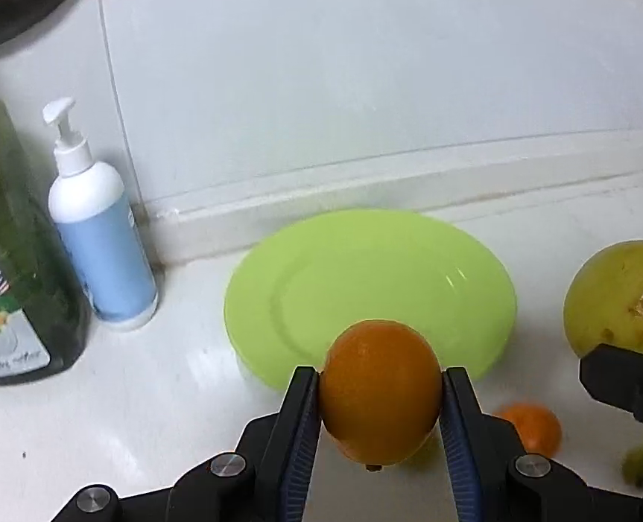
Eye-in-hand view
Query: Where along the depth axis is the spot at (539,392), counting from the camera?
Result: 27.4 centimeters
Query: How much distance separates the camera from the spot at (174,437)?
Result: 27.3 centimeters
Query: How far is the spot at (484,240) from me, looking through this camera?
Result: 41.6 centimeters
